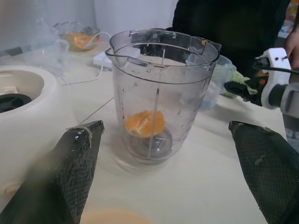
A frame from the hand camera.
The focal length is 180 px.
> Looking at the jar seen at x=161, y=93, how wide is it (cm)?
11.4 cm
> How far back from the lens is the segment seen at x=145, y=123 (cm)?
22.2 cm
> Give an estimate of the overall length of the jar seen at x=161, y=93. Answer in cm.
18.3 cm
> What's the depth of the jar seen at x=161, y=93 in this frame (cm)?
18.8 cm
